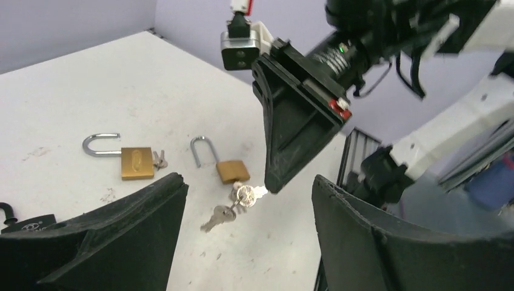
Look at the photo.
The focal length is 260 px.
Q1. Where does the brass padlock at pixel (136, 156) sit laterally compared with the fingertips? Answer in a sentence.
A1. That's 20.7 centimetres left.

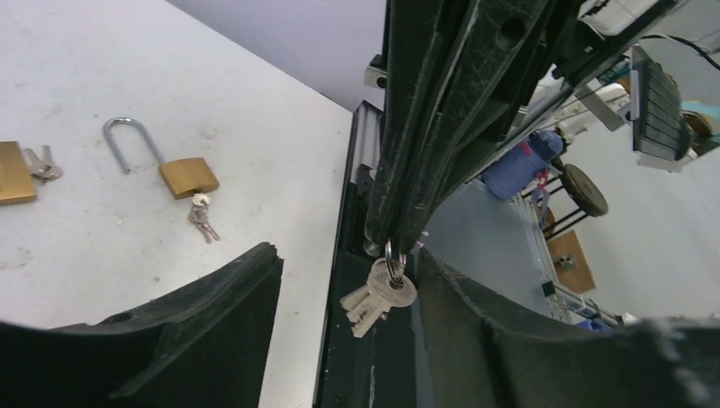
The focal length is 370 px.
Q2. Where does the brass padlock at pixel (16, 180) sit laterally compared with the fingertips? Answer in a sentence.
A2. That's 31.3 centimetres left.

